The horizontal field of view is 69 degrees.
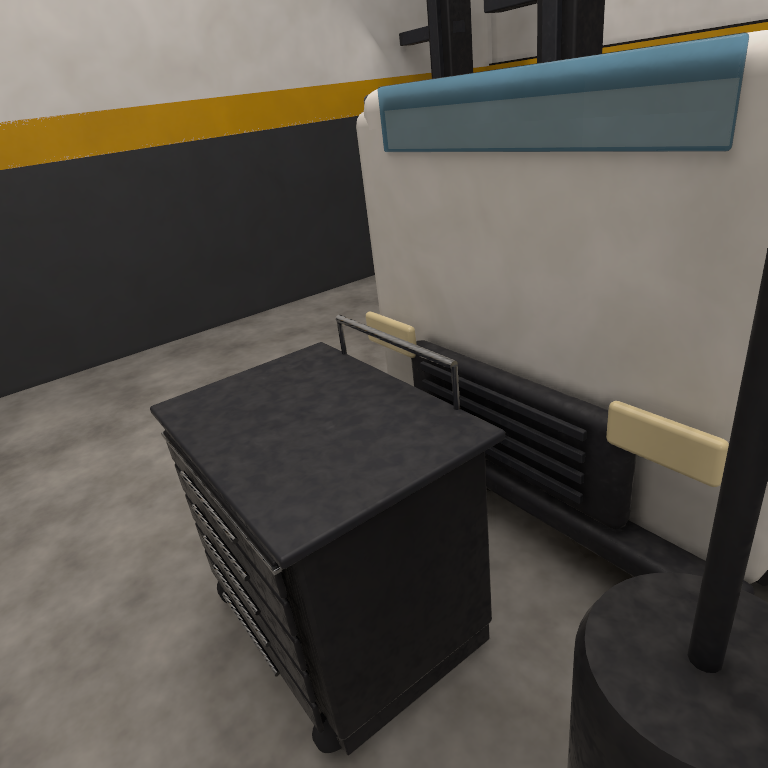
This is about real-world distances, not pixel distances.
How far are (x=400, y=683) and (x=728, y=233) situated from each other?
1.389 metres

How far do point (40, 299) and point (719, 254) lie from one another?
4.176 meters

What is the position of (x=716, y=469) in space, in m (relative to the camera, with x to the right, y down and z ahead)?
(0.819, 0.210, 1.381)

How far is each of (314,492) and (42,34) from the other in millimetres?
3879

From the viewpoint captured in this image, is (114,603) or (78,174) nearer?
(114,603)

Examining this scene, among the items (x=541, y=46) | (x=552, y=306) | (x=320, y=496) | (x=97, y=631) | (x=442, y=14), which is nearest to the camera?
(x=320, y=496)

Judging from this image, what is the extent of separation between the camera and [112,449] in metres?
3.171

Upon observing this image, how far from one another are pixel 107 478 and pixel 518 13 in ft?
17.563

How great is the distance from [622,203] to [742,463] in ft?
2.924

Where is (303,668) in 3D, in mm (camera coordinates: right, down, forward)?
(-190, 672, 1325)

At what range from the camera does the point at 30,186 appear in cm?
372.9

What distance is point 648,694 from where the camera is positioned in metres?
0.956

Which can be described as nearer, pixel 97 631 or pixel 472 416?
pixel 472 416

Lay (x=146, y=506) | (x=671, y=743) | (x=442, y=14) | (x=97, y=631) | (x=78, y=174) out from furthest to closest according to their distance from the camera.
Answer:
(x=442, y=14) > (x=78, y=174) > (x=146, y=506) > (x=97, y=631) > (x=671, y=743)

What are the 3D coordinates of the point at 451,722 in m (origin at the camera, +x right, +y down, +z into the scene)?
(0.192, 0.960, 1.591)

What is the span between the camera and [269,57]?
14.393 feet

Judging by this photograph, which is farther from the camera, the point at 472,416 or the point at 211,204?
the point at 211,204

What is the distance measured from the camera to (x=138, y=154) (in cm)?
405.1

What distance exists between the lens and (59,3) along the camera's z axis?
3531 mm

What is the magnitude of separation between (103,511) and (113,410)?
1.118 metres

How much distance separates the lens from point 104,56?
3.753 m

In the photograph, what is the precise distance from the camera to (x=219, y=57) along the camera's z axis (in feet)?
13.695

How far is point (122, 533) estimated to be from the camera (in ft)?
8.215
